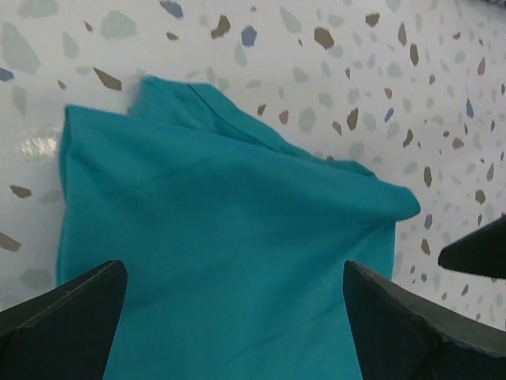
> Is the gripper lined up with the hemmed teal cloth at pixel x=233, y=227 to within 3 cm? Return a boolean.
False
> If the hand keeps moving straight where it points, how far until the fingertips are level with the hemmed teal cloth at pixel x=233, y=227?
About 6.4 cm.
